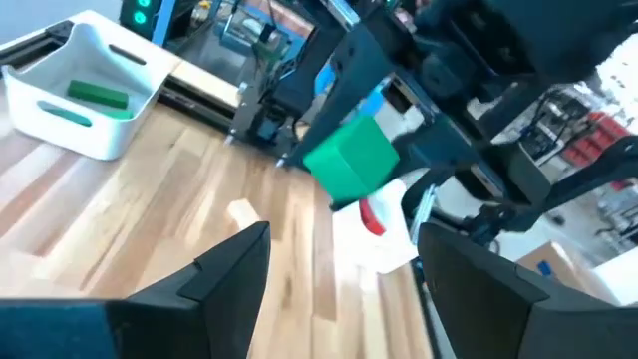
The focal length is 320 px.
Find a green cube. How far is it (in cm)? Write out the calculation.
Pixel: (351, 163)
Opposite edges: (322, 185), (386, 138)
Apparent size = √((386 − 322)² + (185 − 138)²) = 79 px
Real size ≈ 4.1 cm
Distance from the camera = focal length × real size / apparent size = 320 × 4.1 / 79 = 16.6 cm
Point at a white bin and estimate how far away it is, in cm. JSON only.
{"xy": [96, 60], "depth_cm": 52.6}
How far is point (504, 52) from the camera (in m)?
0.139
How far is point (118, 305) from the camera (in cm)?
3.8
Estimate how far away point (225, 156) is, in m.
0.581
